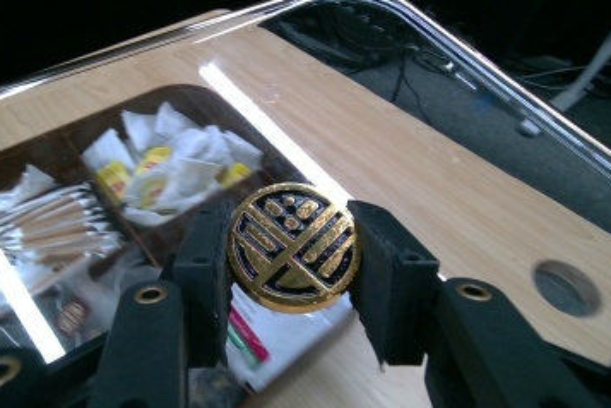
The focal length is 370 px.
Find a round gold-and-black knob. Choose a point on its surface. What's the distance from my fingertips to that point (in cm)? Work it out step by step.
Where the fingertips would meet: at (285, 223), depth ≈ 11.2 cm
Round gold-and-black knob: at (291, 249), depth ≈ 8.7 cm
Ahead = object depth − fingertip depth = 8.7 − 11.2 = -2.5 cm
Right of the fingertips ≈ 0.0 cm
Down from the fingertips ≈ 0.5 cm
Straight-line distance = √(ahead² + right² + down²) = √((-2.5)² + 0.0² + 0.5²) = 2.5 cm
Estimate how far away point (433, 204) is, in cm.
34.5
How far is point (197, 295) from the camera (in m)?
0.071
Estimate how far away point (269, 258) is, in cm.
8.7
